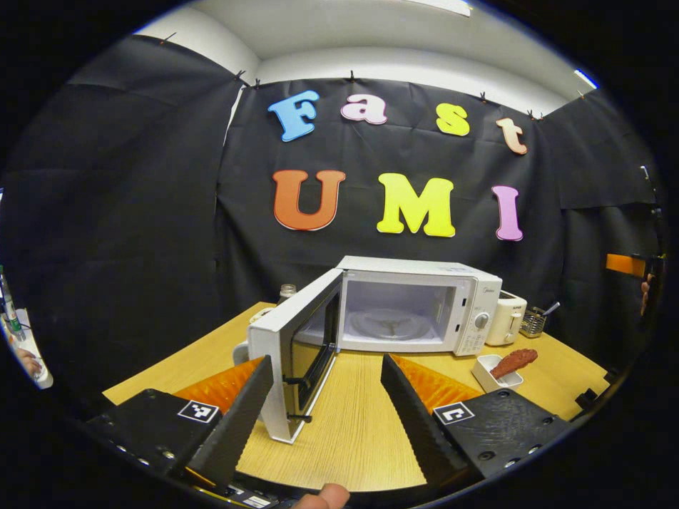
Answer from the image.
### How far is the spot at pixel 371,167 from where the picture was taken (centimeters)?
90.1 centimeters

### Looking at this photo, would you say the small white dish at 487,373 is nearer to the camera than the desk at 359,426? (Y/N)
N

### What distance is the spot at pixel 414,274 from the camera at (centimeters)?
45.9 centimeters

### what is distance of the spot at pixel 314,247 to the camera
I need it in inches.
35.7 inches

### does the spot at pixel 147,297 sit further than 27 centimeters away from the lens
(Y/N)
Y

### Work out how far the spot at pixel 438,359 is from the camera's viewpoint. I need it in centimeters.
45.4 centimeters

